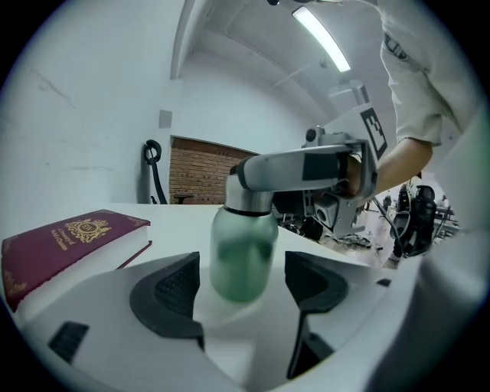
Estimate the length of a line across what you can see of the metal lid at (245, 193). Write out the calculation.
Actual span: about 4.1 cm
Edge pixels: (225, 191), (271, 197)
Apparent span = sqrt((271 - 225)^2 + (197 - 191)^2) = 46 px
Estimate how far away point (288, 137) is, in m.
2.44
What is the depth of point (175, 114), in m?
1.25
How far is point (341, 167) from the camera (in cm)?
8.6
